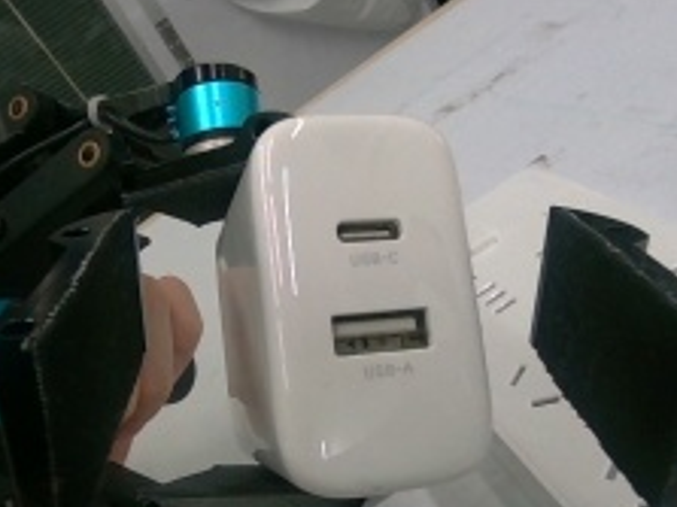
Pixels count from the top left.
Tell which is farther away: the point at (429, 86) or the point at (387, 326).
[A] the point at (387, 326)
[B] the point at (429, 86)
B
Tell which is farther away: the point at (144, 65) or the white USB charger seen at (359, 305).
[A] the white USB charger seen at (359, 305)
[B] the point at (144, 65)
B
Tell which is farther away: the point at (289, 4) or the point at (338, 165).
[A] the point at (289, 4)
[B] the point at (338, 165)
A
